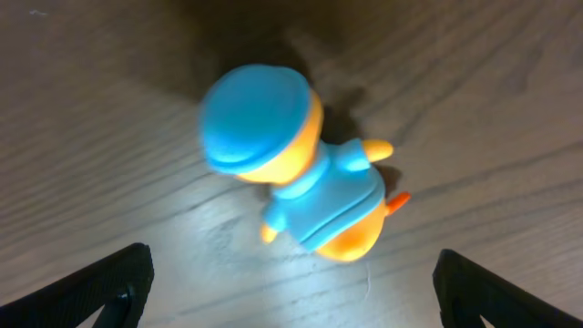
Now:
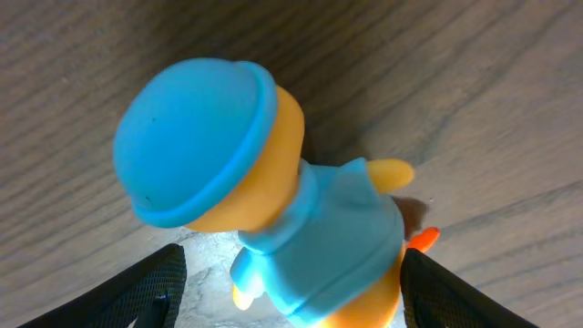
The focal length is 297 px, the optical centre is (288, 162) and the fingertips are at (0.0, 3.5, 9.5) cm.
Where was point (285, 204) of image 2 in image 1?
[306, 166]
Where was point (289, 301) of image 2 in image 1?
[303, 232]
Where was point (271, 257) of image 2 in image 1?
[297, 200]
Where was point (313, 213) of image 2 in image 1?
[324, 173]
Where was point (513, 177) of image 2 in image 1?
[463, 159]
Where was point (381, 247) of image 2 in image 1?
[367, 198]
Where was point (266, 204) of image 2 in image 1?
[295, 165]
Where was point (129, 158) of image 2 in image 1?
[213, 130]
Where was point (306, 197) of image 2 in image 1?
[320, 162]
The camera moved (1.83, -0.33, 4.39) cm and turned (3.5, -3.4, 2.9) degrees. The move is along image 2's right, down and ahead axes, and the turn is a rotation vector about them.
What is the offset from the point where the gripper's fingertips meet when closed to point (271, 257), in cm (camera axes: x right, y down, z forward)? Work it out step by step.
In image 1: (297, 200)
Lens distortion: small
Corrected for the turn = (297, 200) rotated by (-3.5, 3.4, -2.9) degrees = (317, 218)
Disparity in x = 317 - 271 = 46 px
Pixels from centre = 317 - 288 = 29 px
Depth = (focal length * move right - pixels from centre * move ahead) / disparity = (297 * 1.83 - 29 * 4.39) / 46 = (543.51 - 127.31) / 46 = 416.2 / 46 = 9.0 cm
Right of the camera = (x - centre x) * depth / focal length = (271 - 288) * 9.0 / 297 = -0.5 cm
Down from the camera = (y - centre y) * depth / focal length = (257 - 162) * 9.0 / 297 = 2.9 cm
From the fingertips = (right, down, depth) - fingertips = (-0.5, 2.9, 9.0) - (0.0, 3.5, 9.5) = (-0.5, -0.6, -0.5) cm
If I closed now, would that point be between the fingertips? yes
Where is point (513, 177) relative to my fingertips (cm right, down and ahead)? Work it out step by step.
In image 1: (463, 159)
Lens distortion: small
Corrected for the turn = (463, 159) rotated by (-3.5, 3.4, -2.9) degrees = (488, 168)
Disparity in x = 488 - 513 = -25 px
Pixels from centre = 488 - 288 = 200 px
Depth = (focal length * move right - pixels from centre * move ahead) / disparity = (297 * 1.83 - 200 * 4.39) / (-25) = (543.51 - 878) / (-25) = -334.49 / (-25) = 13.4 cm
Right of the camera ~ 10.3 cm
Down from the camera ~ 0.7 cm
From the fingertips = (right, down, depth) - fingertips = (10.3, 0.7, 13.4) - (0.0, 3.5, 9.5) = (10.3, -2.8, 3.9) cm
If I closed now, would that point be between the fingertips? no
